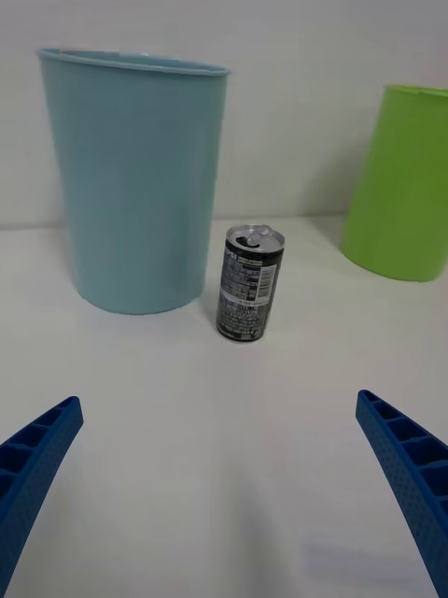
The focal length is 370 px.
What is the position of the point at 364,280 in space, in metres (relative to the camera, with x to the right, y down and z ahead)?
(0.190, -0.027, 0.491)

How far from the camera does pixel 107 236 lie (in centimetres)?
33.0

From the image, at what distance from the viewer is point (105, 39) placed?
427mm

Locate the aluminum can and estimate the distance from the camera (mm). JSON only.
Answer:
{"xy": [250, 283], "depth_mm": 319}

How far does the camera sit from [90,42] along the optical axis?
1.393ft

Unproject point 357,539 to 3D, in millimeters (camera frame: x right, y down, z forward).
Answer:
(78, 139, 212)

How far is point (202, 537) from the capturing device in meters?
0.205

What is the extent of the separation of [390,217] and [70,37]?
0.439 metres

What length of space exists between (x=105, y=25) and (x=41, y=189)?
21.4cm

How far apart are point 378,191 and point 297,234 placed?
0.146 m

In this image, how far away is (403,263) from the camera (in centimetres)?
48.7

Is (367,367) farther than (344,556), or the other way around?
(367,367)

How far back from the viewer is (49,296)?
395mm

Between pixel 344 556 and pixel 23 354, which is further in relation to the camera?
pixel 23 354

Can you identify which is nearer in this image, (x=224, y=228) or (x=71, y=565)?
(x=71, y=565)

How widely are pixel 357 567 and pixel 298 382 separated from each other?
142 mm

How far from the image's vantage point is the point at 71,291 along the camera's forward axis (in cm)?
40.9

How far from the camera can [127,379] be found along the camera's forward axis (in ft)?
1.003
